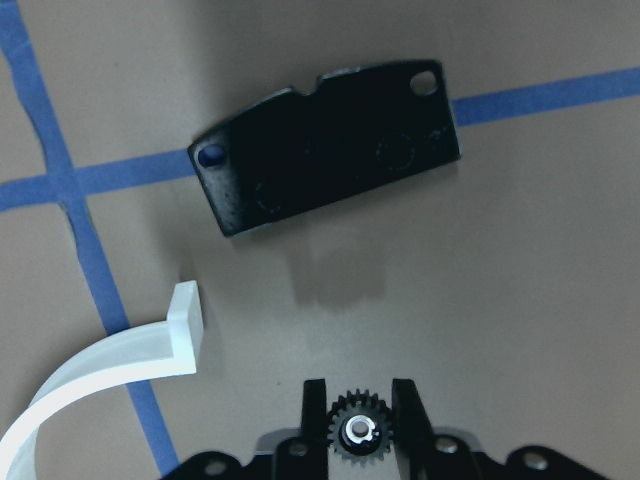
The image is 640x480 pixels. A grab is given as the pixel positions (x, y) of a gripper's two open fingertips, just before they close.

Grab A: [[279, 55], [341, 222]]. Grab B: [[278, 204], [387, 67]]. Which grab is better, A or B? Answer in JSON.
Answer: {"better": "A", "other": "too_narrow"}

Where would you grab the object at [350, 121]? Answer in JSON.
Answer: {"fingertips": [[292, 46], [349, 223]]}

